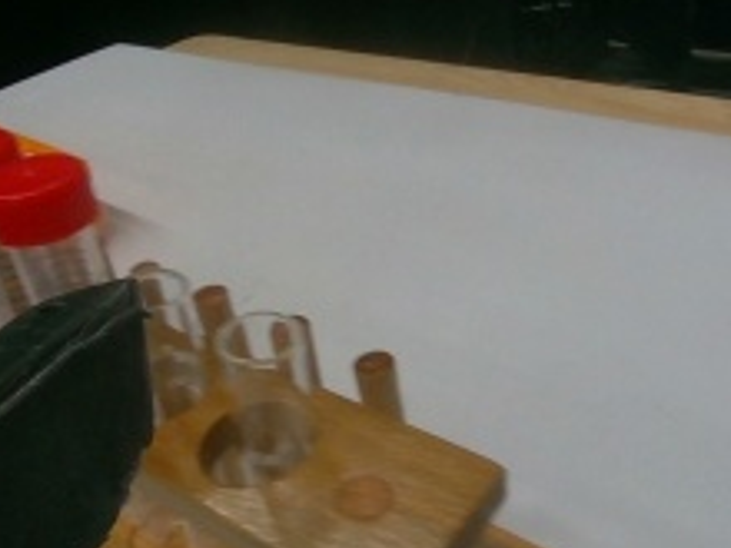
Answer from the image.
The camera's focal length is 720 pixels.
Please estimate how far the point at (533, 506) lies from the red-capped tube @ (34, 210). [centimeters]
16.1cm.
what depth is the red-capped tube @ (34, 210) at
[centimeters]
14.3cm.
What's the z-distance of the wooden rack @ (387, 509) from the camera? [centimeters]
12.5cm.
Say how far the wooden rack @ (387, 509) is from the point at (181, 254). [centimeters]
27.4cm.
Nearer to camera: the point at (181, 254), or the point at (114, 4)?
The point at (181, 254).
